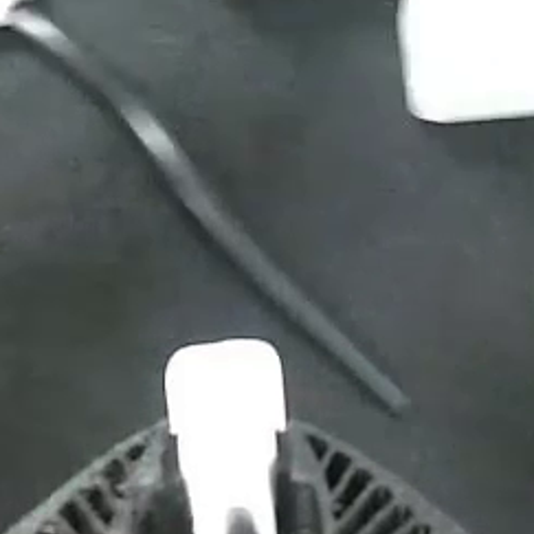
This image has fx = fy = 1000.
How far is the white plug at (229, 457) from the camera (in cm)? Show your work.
Physical span ≈ 1.3 cm
Endpoints: (178, 463), (278, 453)
Apparent span = √((278 − 178)² + (463 − 453)²) = 100 px
Distance = focal length × physical span ÷ apparent span = 1000 × 1.3 ÷ 100 = 13.0 cm
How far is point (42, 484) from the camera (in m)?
0.212
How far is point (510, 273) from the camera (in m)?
0.225
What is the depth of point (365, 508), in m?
0.114
